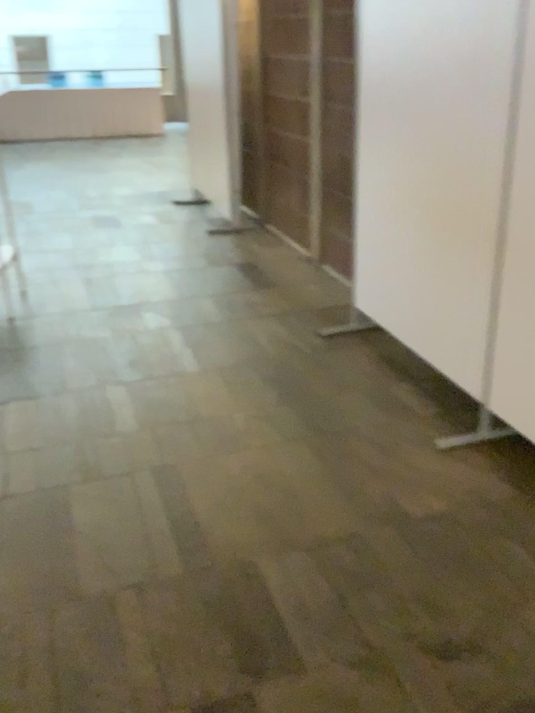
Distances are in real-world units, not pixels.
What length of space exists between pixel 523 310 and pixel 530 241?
0.78 feet

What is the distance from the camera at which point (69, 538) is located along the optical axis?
93.0 inches

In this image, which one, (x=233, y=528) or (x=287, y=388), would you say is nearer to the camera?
(x=233, y=528)

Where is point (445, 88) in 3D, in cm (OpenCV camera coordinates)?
(67, -101, 272)

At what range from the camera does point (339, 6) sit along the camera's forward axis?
4145 mm

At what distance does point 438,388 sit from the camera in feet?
10.5

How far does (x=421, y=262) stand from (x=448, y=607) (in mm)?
1537

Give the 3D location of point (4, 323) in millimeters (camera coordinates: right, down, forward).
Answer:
(-1440, -181, 4083)

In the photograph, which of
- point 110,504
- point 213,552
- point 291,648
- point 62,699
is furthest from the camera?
point 110,504

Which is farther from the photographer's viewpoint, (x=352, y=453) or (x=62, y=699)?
(x=352, y=453)

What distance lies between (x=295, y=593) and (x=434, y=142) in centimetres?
178

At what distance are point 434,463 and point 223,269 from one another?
2.61 m

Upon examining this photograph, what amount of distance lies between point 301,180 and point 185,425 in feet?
8.18

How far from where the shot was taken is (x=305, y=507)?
2479 millimetres

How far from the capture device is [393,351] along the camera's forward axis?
358 cm

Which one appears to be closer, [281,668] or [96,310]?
[281,668]

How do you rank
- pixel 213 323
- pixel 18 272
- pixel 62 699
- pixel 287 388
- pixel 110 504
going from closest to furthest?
pixel 62 699 → pixel 110 504 → pixel 287 388 → pixel 213 323 → pixel 18 272

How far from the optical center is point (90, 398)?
3267mm

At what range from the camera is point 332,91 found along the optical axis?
4.36m

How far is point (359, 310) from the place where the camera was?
12.8 ft

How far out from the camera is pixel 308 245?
4944mm

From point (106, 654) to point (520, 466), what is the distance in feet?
5.13

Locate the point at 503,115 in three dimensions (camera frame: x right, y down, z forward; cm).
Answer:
(79, -80, 241)
